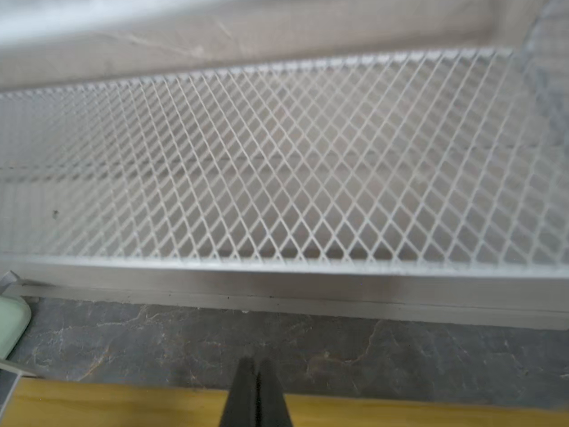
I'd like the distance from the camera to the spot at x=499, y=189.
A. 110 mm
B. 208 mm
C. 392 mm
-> A.
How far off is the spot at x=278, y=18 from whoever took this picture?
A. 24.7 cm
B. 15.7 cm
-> B.
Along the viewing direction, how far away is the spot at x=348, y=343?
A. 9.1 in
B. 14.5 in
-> B.
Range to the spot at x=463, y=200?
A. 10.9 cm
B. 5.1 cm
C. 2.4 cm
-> A.
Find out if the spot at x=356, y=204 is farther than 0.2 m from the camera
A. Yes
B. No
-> B.
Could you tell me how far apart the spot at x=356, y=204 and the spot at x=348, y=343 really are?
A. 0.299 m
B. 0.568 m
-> A.
